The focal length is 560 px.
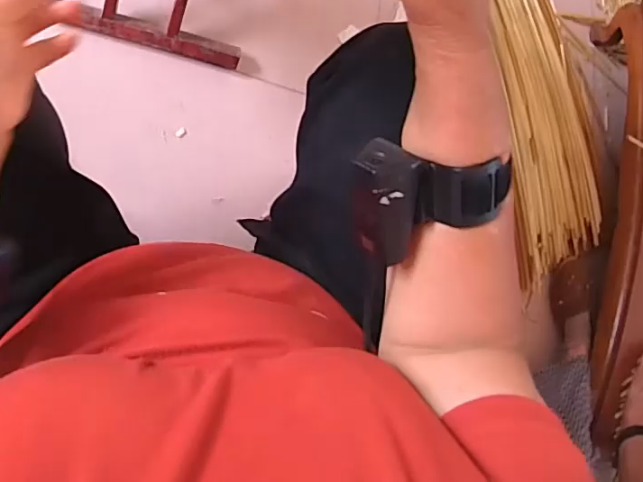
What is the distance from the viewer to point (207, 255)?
0.456 m

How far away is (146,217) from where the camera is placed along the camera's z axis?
0.790 metres

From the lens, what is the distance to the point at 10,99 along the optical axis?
288 mm

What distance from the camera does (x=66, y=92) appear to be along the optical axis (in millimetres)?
722

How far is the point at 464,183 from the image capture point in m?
0.304

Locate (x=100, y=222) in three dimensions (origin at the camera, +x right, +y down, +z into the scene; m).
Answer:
(-0.209, -0.015, 0.499)

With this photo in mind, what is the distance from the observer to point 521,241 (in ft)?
3.319

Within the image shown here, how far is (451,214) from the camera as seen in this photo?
12.44 inches

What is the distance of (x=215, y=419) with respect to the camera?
0.266 metres

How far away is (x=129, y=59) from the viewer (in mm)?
745
